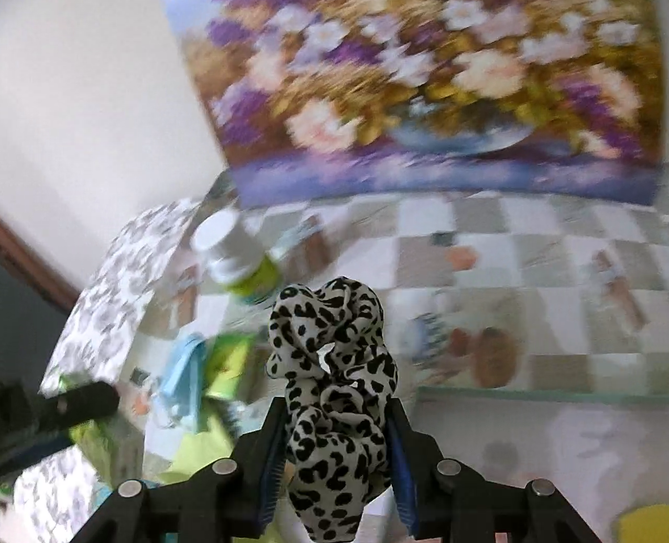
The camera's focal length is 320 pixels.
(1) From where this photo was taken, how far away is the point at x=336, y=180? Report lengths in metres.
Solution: Around 0.407 metres.
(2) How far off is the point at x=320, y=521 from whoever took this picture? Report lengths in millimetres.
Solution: I'd say 85 millimetres.
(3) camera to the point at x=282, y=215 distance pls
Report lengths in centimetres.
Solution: Around 43.4 centimetres.
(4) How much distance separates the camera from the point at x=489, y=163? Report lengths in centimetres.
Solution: Estimated at 33.6 centimetres.
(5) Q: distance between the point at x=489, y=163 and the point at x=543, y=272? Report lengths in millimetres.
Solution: That's roughly 147 millimetres.
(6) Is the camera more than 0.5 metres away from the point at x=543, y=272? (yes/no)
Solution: no
